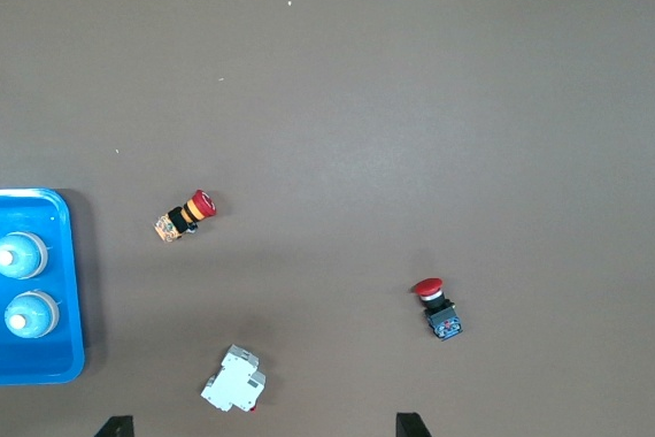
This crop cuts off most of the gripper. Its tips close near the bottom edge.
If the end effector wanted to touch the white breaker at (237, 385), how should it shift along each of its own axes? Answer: Go 6.2 cm to the left, 15.6 cm down and 41.5 cm forward.
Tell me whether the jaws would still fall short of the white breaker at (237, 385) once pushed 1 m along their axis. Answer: nope
